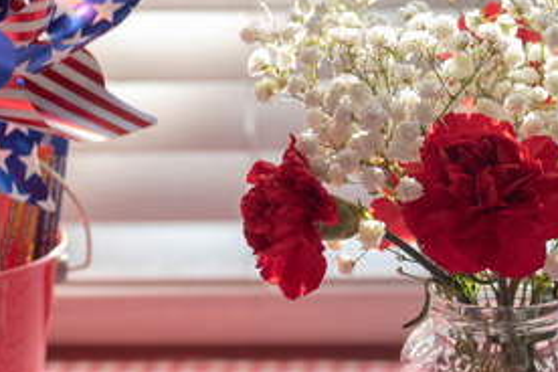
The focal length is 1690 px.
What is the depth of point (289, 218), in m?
0.971
